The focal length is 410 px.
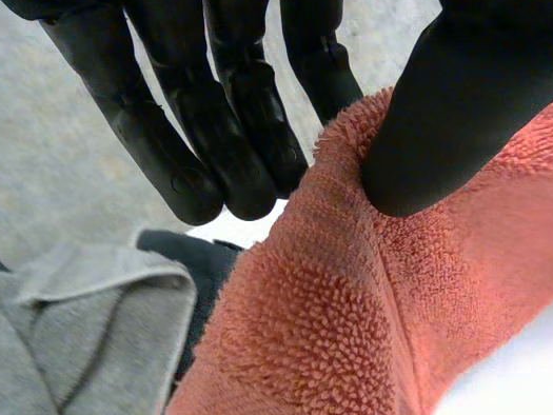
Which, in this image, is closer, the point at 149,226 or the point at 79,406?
the point at 79,406

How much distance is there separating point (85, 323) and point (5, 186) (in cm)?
39.7

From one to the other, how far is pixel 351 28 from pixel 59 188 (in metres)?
0.526

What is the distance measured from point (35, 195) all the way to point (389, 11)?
2.089 feet

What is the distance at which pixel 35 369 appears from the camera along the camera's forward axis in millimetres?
282

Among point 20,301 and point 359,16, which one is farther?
point 359,16

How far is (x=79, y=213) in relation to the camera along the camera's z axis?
2.133ft

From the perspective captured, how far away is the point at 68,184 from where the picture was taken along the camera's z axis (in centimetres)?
63.2

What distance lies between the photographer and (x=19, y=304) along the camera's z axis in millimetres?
315

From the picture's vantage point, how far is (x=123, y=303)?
337 millimetres

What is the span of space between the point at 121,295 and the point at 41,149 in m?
0.373

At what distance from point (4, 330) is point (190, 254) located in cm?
15.9

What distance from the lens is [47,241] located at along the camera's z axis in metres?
0.650

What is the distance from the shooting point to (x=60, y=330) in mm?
307

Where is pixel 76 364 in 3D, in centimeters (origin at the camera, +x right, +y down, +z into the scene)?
(-14.5, 11.4, 30.0)

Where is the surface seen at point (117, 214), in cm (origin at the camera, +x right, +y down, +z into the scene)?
(-25.2, 1.1, 66.8)

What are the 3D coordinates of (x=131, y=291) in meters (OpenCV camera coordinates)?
(-0.119, 0.069, 0.343)

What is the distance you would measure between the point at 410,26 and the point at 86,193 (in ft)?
1.991

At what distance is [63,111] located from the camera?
0.597 metres

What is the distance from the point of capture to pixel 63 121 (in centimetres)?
60.2
